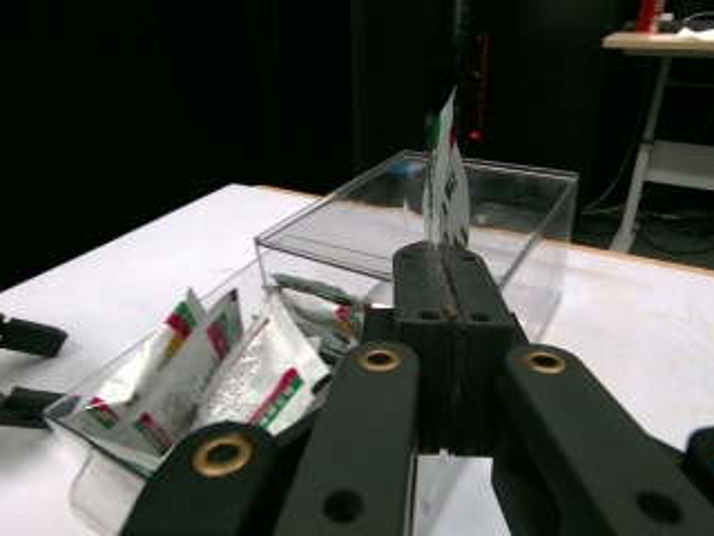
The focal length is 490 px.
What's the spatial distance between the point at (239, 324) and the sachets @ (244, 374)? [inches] 1.5 inches
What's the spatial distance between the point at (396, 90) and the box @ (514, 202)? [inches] 50.3 inches
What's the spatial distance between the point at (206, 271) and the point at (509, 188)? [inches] 12.1 inches
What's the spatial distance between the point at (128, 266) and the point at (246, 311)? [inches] 11.6 inches
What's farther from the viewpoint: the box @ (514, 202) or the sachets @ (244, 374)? the box
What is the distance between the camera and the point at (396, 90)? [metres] 1.549 metres
